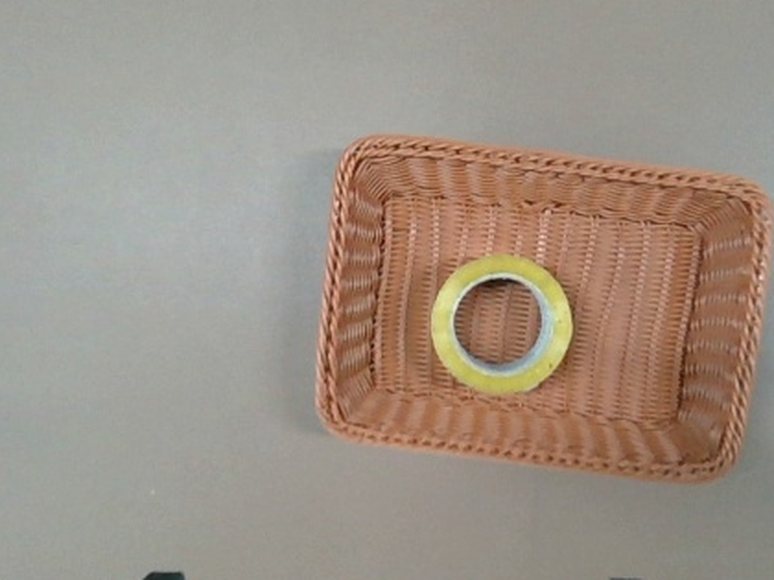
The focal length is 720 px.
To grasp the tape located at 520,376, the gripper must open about 115 mm.
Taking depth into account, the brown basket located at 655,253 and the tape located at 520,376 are 159 mm apart.
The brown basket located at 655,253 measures 343 mm across.
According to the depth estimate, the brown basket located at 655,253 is 614 mm from the camera.
